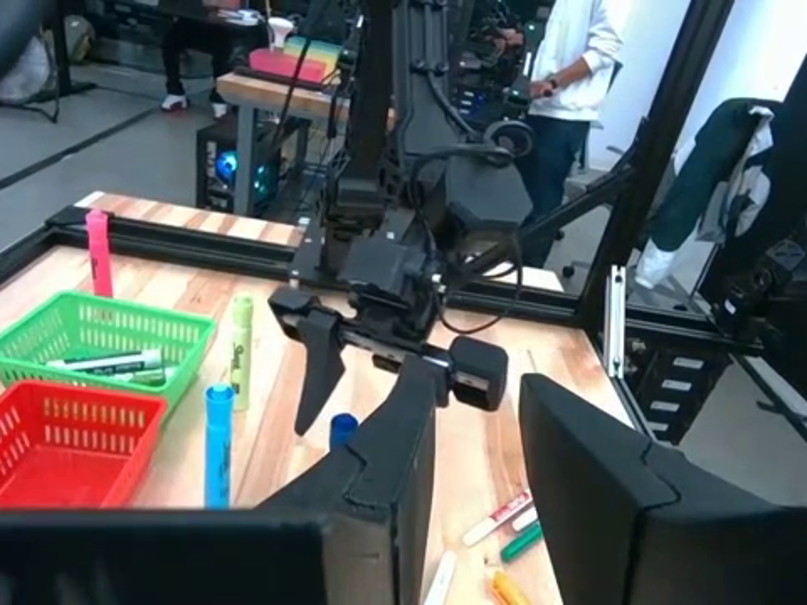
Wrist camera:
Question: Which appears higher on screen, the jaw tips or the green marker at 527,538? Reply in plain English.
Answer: In the camera image, the jaw tips appear higher than the green marker at 527,538.

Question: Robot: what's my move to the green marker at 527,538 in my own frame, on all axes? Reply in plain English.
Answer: 6.6 cm to the right, 27.3 cm down and 25.5 cm forward in the hand's frame.

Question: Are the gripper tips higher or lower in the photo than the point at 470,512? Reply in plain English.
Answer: The gripper tips are higher in the photo.

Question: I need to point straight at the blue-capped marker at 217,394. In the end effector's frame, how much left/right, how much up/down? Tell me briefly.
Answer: You'd move 15.2 cm to the left and 12.0 cm down.

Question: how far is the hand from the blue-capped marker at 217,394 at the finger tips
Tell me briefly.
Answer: It's 29.2 cm.

